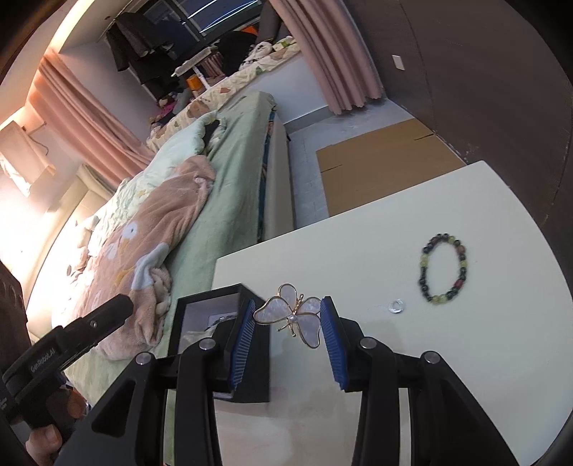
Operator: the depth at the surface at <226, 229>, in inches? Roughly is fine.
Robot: 17 in
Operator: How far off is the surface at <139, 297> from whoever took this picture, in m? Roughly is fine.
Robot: 0.34 m
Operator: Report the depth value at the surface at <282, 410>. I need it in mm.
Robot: 174 mm
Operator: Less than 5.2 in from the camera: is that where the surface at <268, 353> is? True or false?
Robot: False
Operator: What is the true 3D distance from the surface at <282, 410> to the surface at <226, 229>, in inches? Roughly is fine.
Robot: 14 in
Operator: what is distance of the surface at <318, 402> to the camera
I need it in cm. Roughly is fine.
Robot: 17 cm
